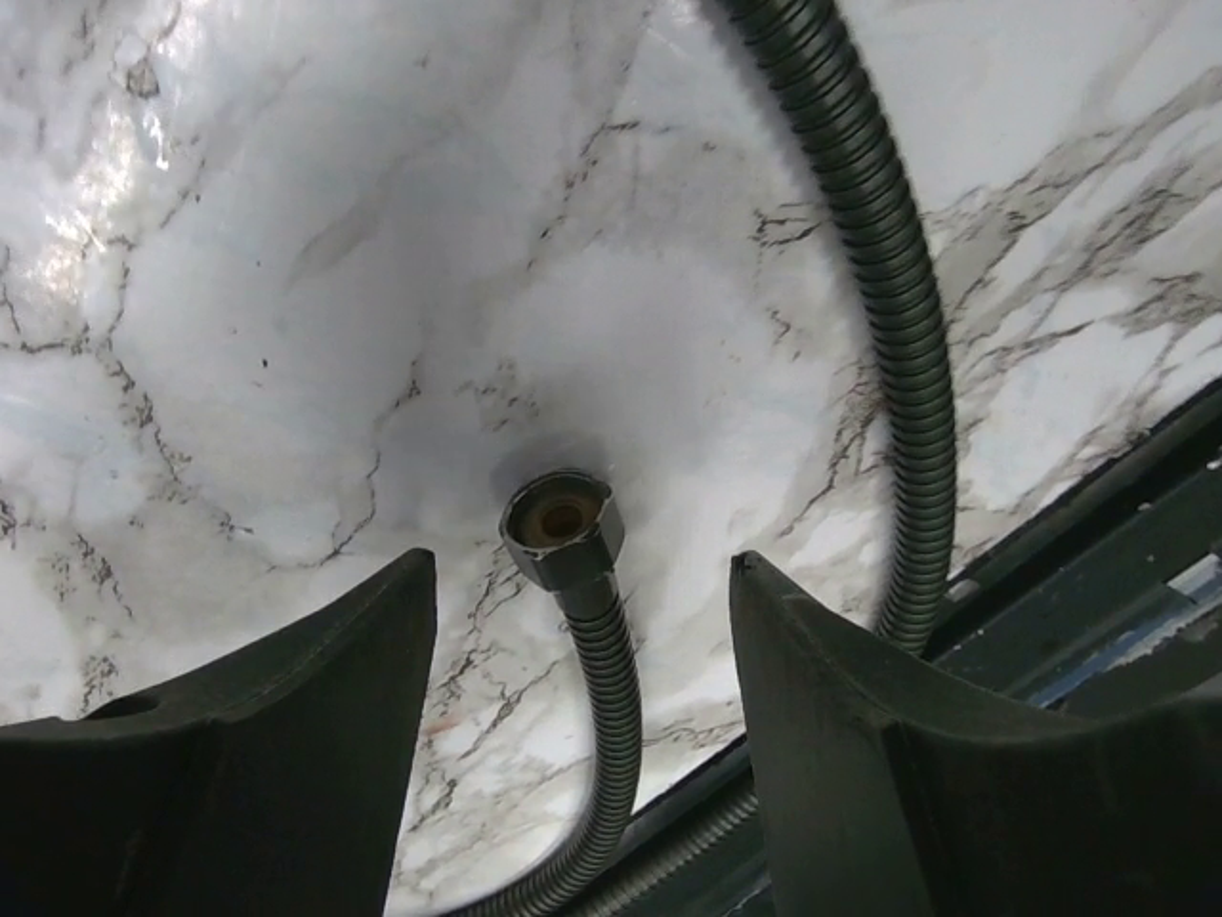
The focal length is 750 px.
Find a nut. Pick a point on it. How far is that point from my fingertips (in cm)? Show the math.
Where the fingertips would meet: pixel (583, 562), depth ≈ 14.9 cm
Nut: pixel (562, 524), depth ≈ 15.4 cm
Forward = object depth - fingertip depth = 15.4 - 14.9 = 0.5 cm
Right of the fingertips ≈ -0.5 cm
Down from the fingertips ≈ -0.7 cm
Total distance = √(forward² + right² + down²) = √(0.5² + (-0.5)² + (-0.7)²) = 1.0 cm
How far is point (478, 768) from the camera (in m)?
0.221
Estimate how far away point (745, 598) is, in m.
0.128
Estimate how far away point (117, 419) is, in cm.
13.0
